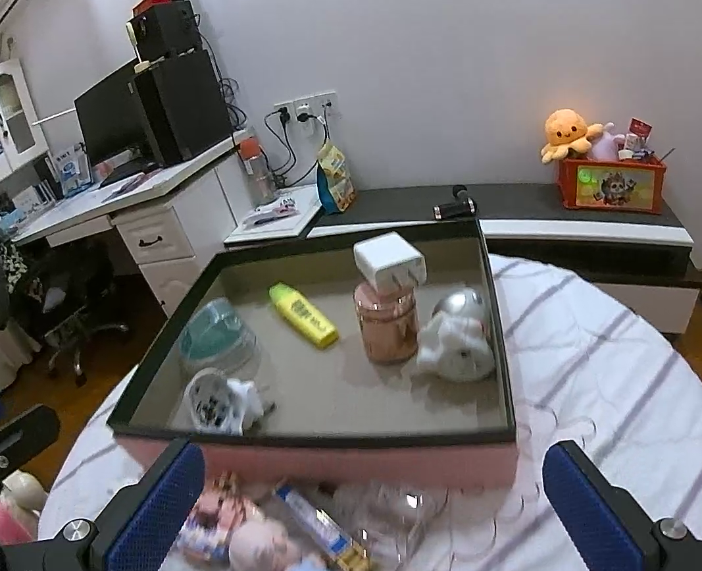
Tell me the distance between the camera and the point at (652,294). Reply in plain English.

It's 0.92 m away.

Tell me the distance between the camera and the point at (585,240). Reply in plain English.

It's 0.94 m away.

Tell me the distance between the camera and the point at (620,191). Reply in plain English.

It's 0.97 m away.

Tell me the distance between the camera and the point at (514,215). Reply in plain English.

It's 1.08 m away.

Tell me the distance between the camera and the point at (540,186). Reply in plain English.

It's 1.21 m away.

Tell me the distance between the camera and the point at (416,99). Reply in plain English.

It's 1.23 m away.

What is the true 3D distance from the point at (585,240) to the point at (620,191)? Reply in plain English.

About 0.23 m, straight-line.

